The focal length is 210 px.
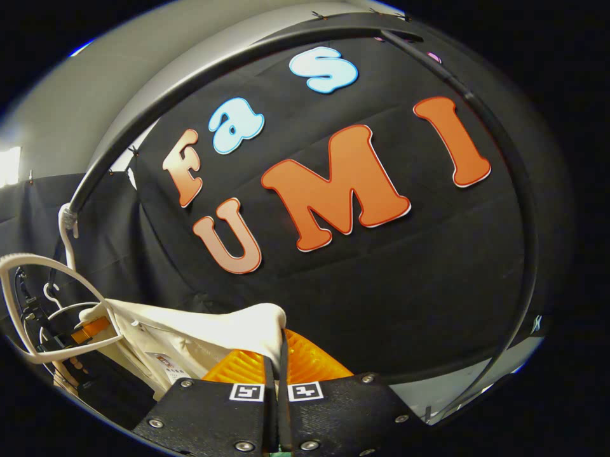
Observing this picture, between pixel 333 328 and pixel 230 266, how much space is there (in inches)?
20.12

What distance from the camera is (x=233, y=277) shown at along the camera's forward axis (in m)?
0.798

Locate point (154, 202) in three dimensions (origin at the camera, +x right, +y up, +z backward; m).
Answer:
(-0.844, 0.175, -0.910)

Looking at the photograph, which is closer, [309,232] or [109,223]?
[309,232]

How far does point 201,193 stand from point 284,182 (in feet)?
1.286

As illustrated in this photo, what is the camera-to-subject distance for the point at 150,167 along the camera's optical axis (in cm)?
86.5

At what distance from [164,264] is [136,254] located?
0.186 metres

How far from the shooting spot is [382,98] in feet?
1.502

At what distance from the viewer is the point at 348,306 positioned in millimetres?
667

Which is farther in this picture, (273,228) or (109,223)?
(109,223)

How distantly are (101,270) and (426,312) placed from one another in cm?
154.6

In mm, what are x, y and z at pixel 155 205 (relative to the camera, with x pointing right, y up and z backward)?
(-826, 153, -910)

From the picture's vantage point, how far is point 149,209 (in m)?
0.942

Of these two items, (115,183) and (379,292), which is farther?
(115,183)

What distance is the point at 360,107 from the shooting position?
48.8 centimetres

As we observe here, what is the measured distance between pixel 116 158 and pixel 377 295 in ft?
2.422

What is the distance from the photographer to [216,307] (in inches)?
33.76

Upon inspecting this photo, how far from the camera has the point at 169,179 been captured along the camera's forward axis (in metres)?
0.815

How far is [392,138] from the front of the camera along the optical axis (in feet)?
1.619

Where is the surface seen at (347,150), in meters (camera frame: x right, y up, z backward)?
(0.131, 0.254, -0.539)

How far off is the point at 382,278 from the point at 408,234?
18.1 centimetres
